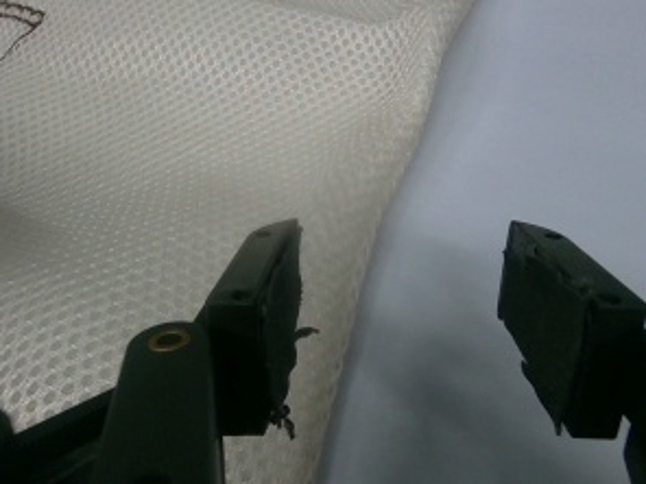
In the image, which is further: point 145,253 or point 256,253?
point 145,253

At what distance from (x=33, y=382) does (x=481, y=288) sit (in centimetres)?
11.6

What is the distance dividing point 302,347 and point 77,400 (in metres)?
0.052

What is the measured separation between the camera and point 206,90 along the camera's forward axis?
184 millimetres

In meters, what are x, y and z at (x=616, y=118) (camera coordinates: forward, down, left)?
(0.166, -0.045, -0.108)

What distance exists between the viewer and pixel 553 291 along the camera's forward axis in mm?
78

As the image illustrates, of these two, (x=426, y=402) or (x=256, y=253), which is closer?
(x=256, y=253)

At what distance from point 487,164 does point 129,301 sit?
0.122m

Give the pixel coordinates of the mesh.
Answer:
[112,162]

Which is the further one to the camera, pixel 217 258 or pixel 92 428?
pixel 217 258

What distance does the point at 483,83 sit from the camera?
0.181 metres

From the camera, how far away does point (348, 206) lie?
0.469 feet

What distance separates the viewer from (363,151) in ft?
0.493

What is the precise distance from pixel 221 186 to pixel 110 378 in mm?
79

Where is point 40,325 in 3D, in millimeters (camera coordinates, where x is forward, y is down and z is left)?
(132, 23, 76)

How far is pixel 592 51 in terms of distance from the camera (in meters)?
0.185

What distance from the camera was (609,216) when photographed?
14.7 cm

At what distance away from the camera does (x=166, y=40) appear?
19.0 centimetres

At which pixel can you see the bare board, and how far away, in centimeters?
[592, 116], 16.8 centimeters
